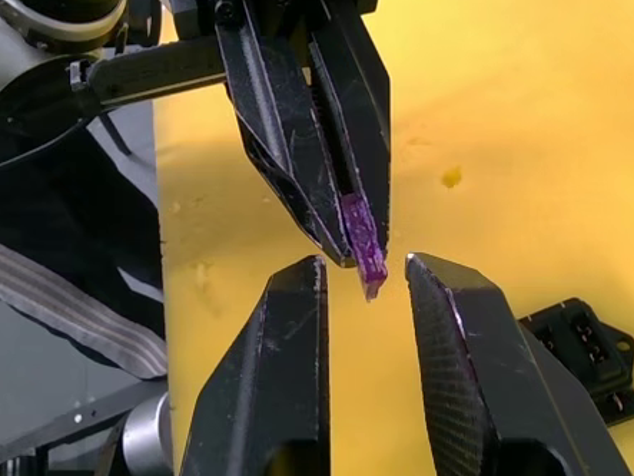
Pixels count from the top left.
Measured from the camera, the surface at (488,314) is 7.3 cm away.
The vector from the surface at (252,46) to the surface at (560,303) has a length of 16.9 cm.
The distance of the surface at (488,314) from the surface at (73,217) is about 93.1 cm.
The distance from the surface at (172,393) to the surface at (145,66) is 20.9 cm.
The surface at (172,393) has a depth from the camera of 31.0 cm.
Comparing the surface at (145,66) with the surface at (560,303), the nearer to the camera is the surface at (145,66).
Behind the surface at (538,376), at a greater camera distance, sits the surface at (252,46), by 7.0 cm.
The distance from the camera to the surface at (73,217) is 90.2 cm.
